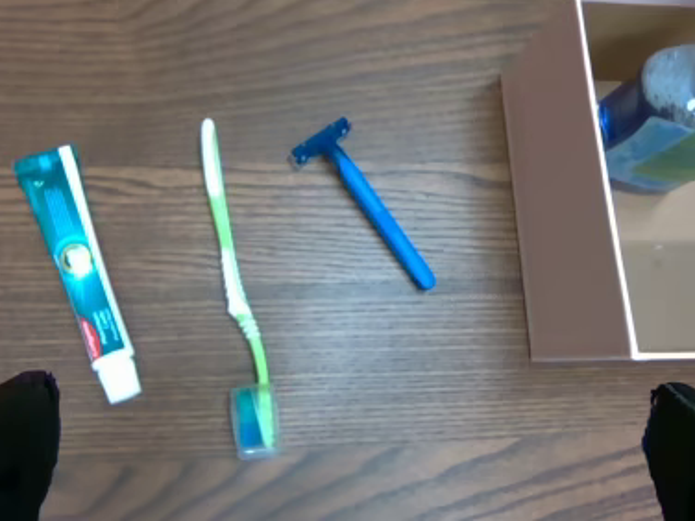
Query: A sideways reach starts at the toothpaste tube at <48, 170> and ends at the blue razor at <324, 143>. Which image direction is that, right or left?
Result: right
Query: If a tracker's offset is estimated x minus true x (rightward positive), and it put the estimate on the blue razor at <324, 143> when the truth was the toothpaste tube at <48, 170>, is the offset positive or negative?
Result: positive
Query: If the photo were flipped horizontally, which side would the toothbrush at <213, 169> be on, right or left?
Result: right
